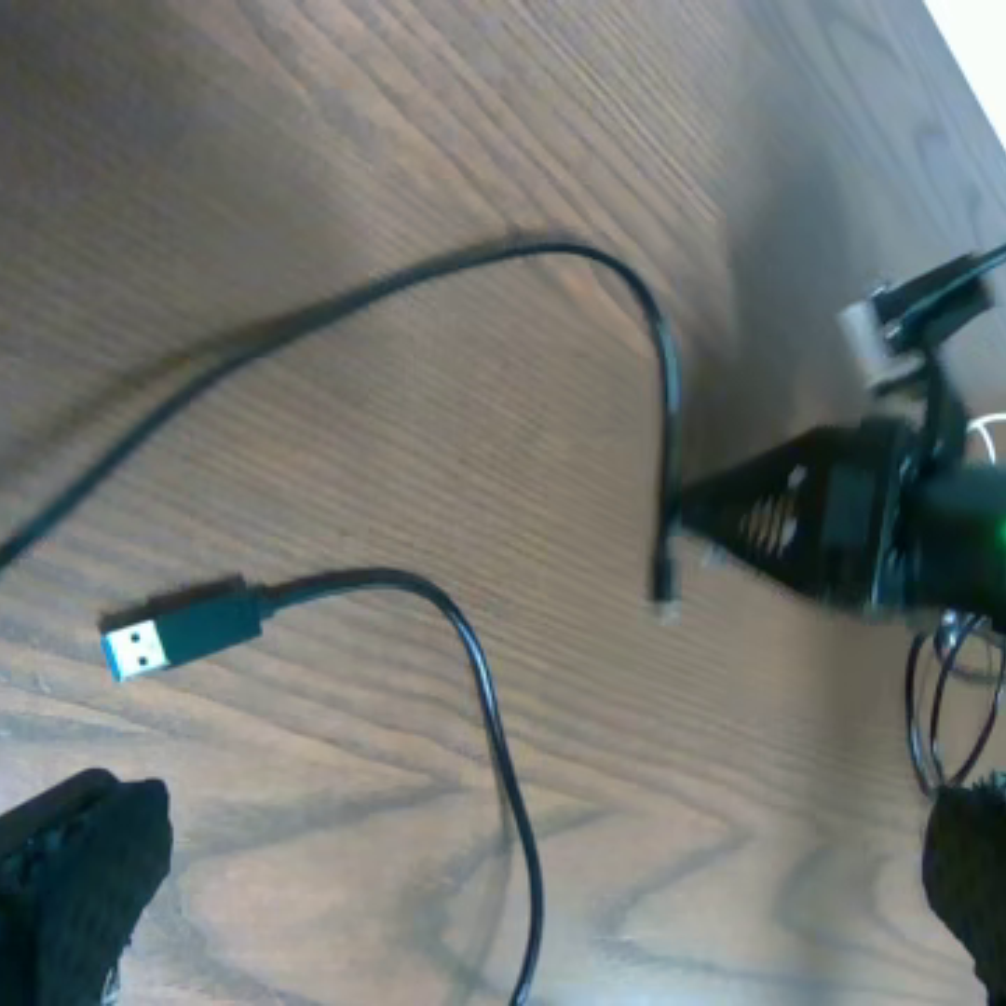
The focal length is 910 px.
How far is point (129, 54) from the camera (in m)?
0.227
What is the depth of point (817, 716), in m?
0.487
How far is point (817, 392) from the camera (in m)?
0.485
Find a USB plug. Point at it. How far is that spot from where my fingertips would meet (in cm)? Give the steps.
Where the fingertips would meet: pixel (544, 826), depth ≈ 9.5 cm
USB plug: pixel (197, 618), depth ≈ 24.0 cm
Ahead = object depth − fingertip depth = 24.0 − 9.5 = 14.5 cm
Right of the fingertips ≈ -9.4 cm
Down from the fingertips ≈ -0.4 cm
Straight-line distance = √(ahead² + right² + down²) = √(14.5² + (-9.4)² + (-0.4)²) = 17.3 cm
